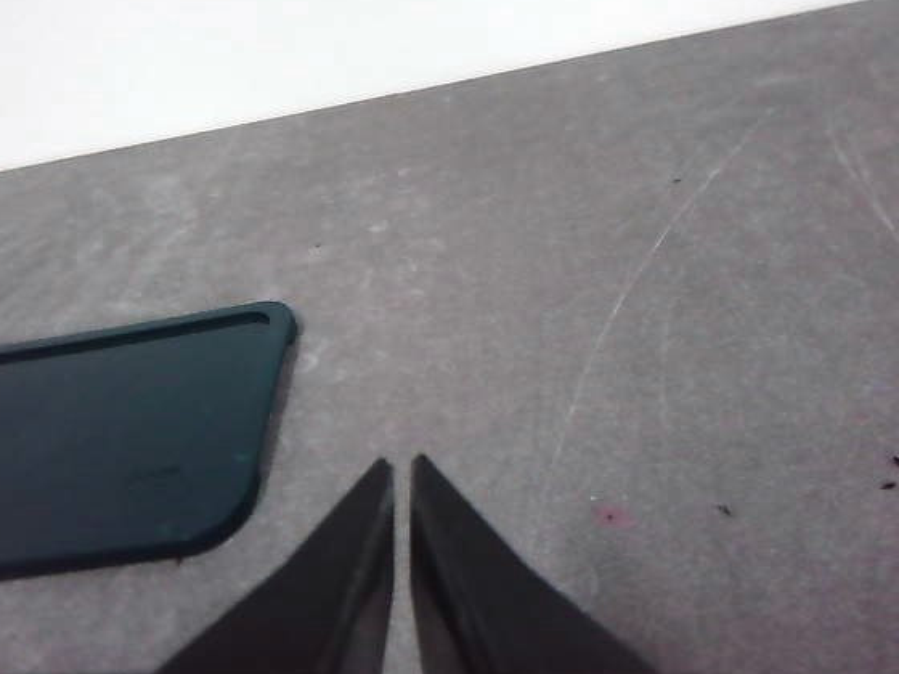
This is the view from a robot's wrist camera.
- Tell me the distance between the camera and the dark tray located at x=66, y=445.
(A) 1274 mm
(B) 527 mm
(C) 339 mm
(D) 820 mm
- C
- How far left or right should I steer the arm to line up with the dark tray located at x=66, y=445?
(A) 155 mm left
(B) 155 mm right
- A
